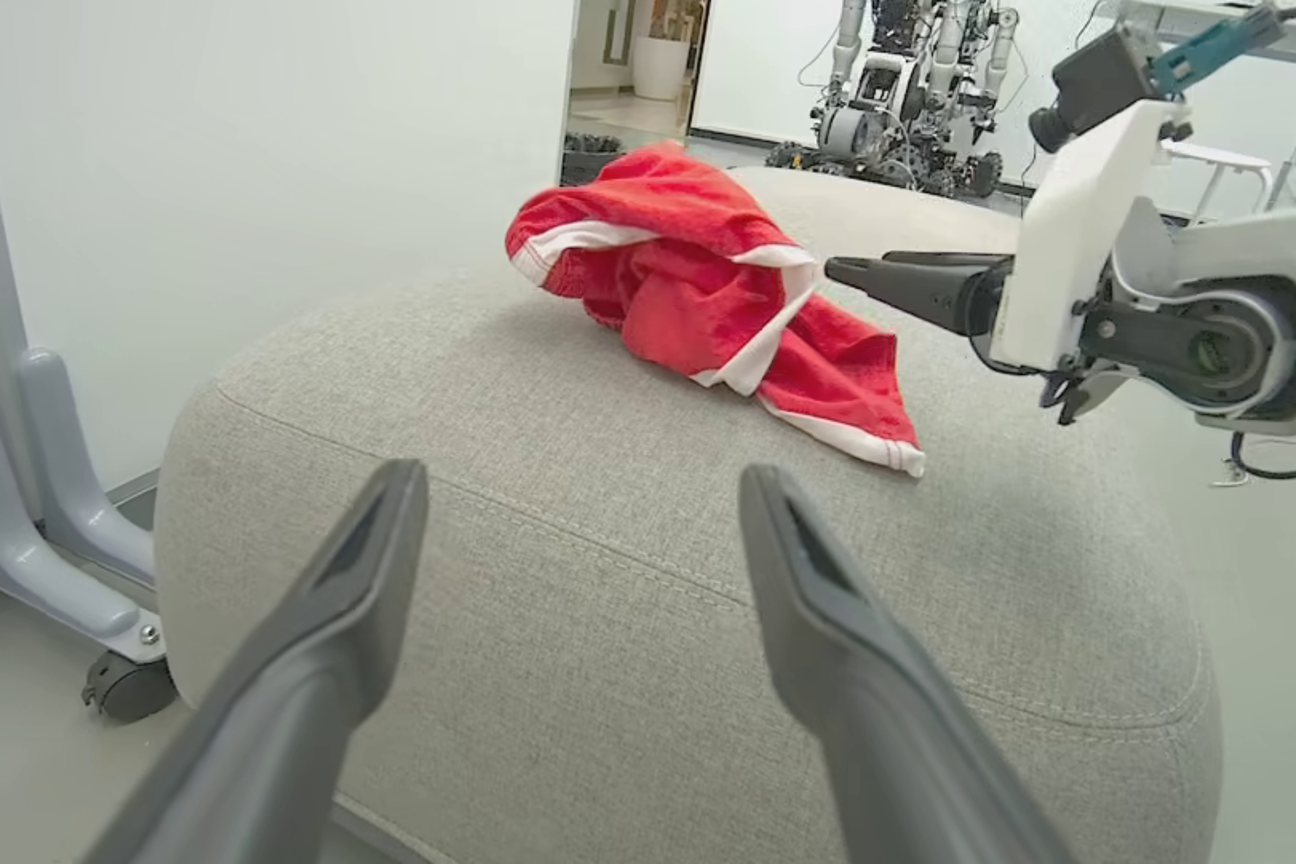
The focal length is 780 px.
width across the garment at 654,245 (meters):
0.08
the garment at 654,245 estimated length (meters):
0.20
